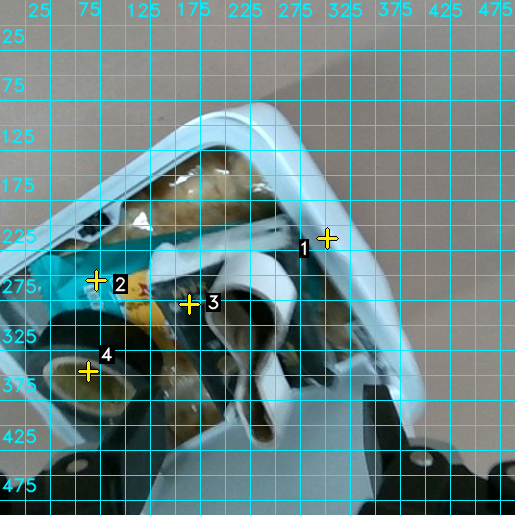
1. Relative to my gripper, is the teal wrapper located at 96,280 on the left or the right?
Left
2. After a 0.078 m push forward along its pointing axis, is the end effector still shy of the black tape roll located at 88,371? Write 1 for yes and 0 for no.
0
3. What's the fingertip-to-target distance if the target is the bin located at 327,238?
0.061 m
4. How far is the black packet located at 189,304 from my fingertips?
0.044 m
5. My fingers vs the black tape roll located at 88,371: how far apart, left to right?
0.075 m to the left
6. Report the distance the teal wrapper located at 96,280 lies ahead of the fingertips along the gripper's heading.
0.043 m
